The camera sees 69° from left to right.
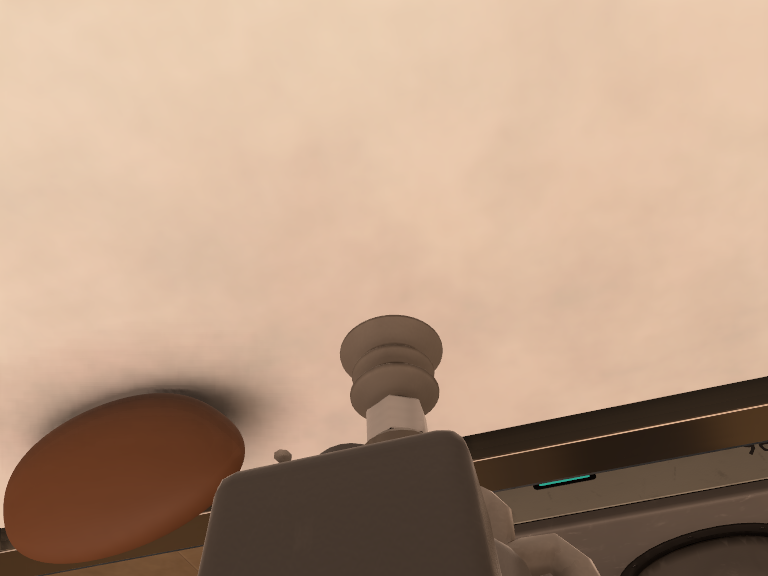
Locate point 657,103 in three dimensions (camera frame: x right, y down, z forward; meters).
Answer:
(0.100, -0.067, 0.203)

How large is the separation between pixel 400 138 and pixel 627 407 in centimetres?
24.8

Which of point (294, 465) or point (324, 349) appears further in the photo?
point (324, 349)

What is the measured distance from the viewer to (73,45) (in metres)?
0.181

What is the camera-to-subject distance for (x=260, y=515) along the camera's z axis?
62 millimetres

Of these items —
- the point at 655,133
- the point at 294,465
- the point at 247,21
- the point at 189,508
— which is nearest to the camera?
the point at 294,465

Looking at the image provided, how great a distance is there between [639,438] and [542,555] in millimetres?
296

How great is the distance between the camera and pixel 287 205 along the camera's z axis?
0.727ft

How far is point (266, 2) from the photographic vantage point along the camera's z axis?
6.93 inches

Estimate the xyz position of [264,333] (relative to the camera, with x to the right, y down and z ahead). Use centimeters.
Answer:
(-5.7, 2.2, 26.4)

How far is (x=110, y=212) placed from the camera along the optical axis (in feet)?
0.721

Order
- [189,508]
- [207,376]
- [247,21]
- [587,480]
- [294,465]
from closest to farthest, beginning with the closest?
[294,465] → [247,21] → [189,508] → [207,376] → [587,480]

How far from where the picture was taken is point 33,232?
0.224 m

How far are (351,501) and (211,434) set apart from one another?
21.4 centimetres

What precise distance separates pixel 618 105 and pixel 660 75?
16mm

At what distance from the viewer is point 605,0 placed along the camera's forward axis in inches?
7.10

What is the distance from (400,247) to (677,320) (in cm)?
14.5

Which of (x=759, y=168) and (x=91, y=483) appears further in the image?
(x=91, y=483)

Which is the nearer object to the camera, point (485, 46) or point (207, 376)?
point (485, 46)

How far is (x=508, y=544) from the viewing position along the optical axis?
91 mm

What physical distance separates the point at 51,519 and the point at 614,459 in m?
0.318

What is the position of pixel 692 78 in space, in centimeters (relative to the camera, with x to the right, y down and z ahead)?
(11.0, -7.5, 19.7)

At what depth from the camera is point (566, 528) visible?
0.446 metres
